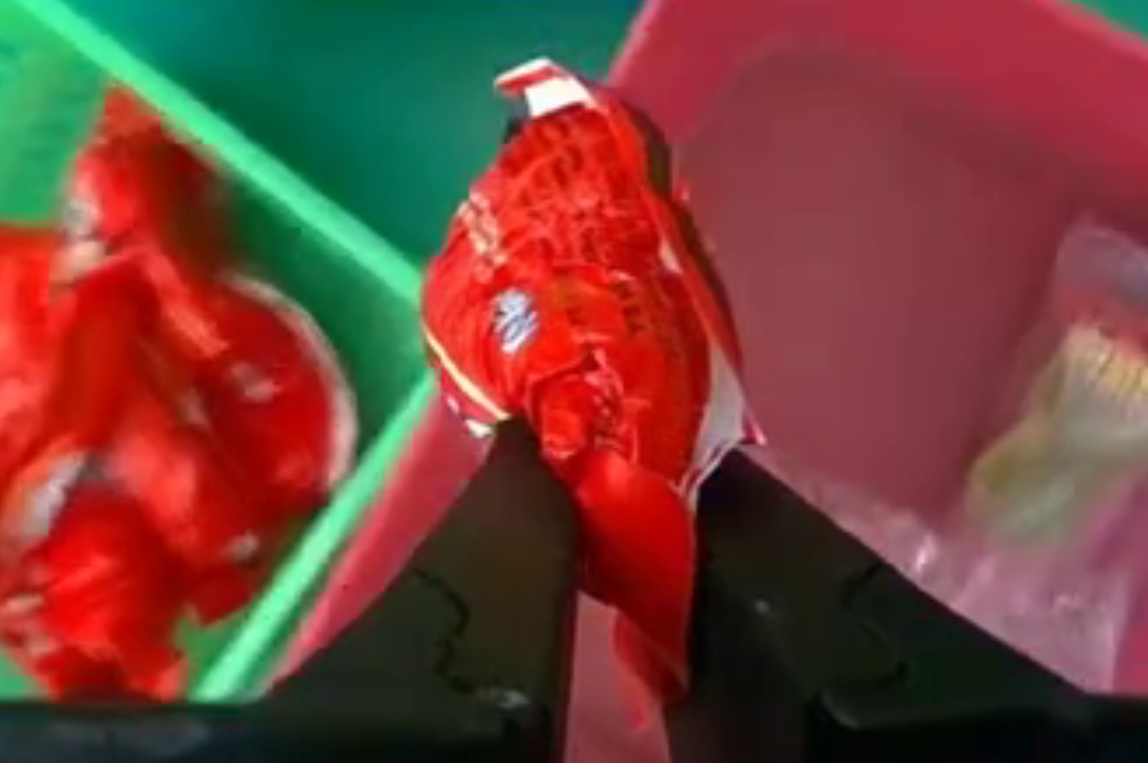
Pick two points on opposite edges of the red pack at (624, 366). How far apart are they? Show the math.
Physical size ≈ 2.4 cm
Endpoints: (478, 427), (730, 323)
Size in the image = √((730 − 478)² + (427 − 323)²) = 273 px
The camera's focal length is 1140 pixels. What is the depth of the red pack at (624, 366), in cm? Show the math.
Distance = focal length × physical size ÷ size in the image = 1140 × 2.4 ÷ 273 = 10.0 cm
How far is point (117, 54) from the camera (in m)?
0.18
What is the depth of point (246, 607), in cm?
21.2
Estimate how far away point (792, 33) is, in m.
0.20
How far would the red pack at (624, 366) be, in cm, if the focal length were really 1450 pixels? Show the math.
Distance = focal length × physical size ÷ size in the image = 1450 × 2.4 ÷ 273 = 12.7 cm
